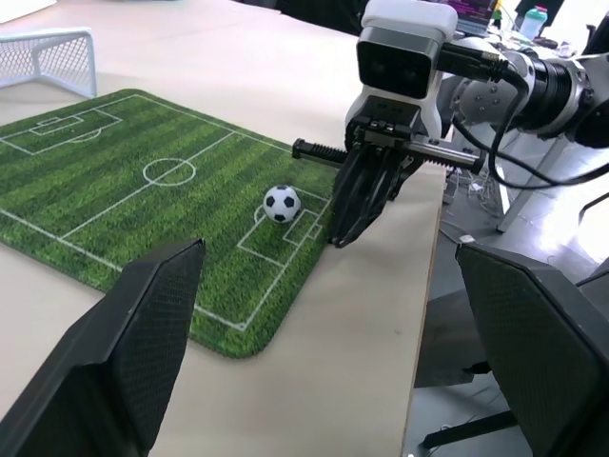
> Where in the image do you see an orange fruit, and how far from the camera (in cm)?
Can't see any orange fruit
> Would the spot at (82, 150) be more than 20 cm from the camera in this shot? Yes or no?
Yes
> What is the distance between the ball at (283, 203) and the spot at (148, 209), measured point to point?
7.9 cm
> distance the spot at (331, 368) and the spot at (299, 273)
5.8 cm
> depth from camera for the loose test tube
Not in the image
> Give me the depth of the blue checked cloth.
Blue checked cloth not visible
